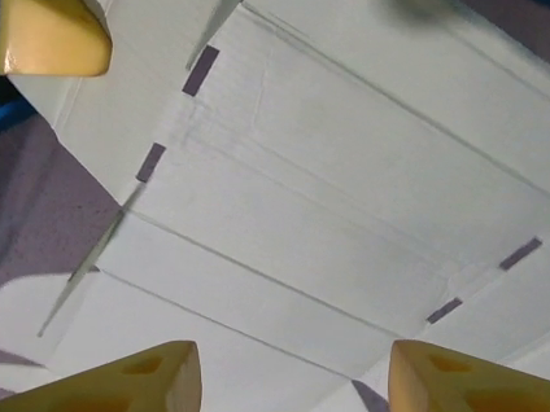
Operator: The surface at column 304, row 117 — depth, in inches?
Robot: 7 in
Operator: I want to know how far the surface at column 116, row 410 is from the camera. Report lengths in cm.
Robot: 7 cm
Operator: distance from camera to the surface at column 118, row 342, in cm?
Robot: 25 cm
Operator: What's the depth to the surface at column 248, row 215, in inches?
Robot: 8 in
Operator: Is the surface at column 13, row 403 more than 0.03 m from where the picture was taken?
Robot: Yes
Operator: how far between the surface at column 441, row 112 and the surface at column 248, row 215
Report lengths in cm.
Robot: 8 cm
